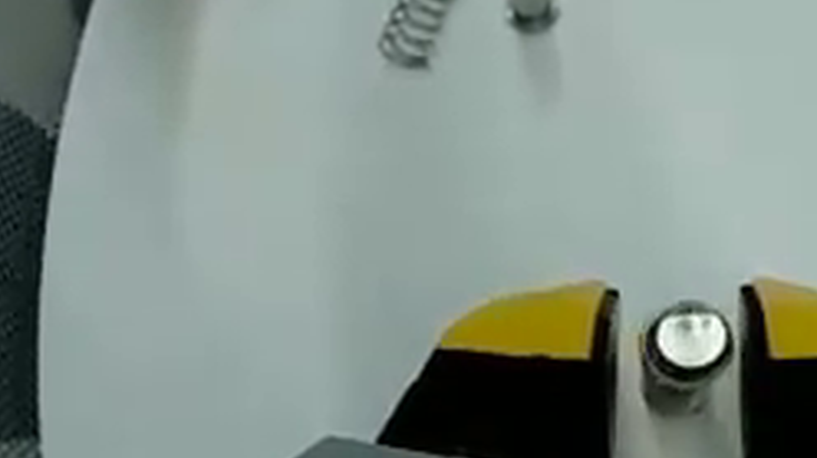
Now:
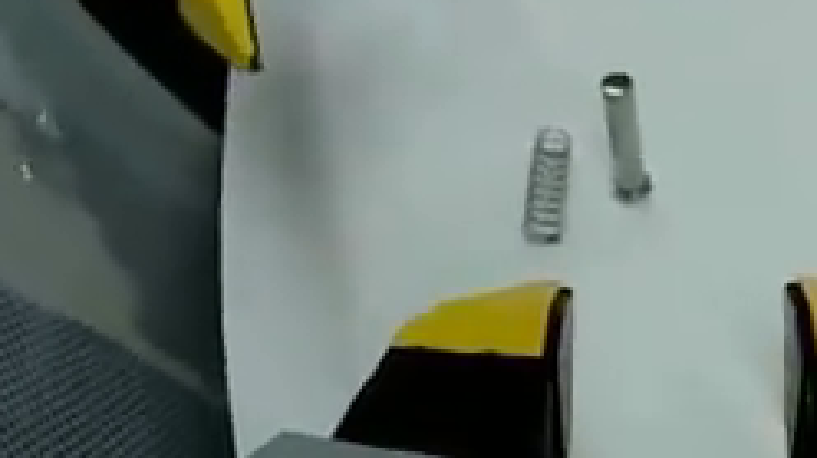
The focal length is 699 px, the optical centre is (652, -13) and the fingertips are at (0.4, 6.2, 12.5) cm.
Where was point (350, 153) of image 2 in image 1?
out of view
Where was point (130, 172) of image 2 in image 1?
out of view
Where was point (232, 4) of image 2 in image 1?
out of view
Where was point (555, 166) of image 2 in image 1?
out of view
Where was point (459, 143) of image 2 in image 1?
out of view
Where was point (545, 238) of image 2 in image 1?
[410, 60]
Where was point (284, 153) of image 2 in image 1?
out of view
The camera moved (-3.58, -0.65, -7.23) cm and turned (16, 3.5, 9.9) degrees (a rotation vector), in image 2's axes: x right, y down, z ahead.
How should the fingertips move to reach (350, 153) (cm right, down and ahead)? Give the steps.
Match in image 1: out of view, so can't triangulate
Estimated depth: about 30.2 cm
Right of the camera: about -14.3 cm
Down from the camera: about 7.8 cm
From the fingertips = (right, down, depth) - fingertips = (-14.3, 7.8, 30.2) - (0.4, 6.2, 12.5) = (-14.7, 1.6, 17.7) cm
Is that point where the fingertips would close? no
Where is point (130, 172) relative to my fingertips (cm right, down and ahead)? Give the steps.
Match in image 1: out of view, so can't triangulate
Estimated depth: about 24.1 cm
Right of the camera: about -23.5 cm
Down from the camera: about 8.3 cm
From the fingertips = (right, down, depth) - fingertips = (-23.5, 8.3, 24.1) - (0.4, 6.2, 12.5) = (-23.9, 2.1, 11.6) cm
Is that point where the fingertips would close? no
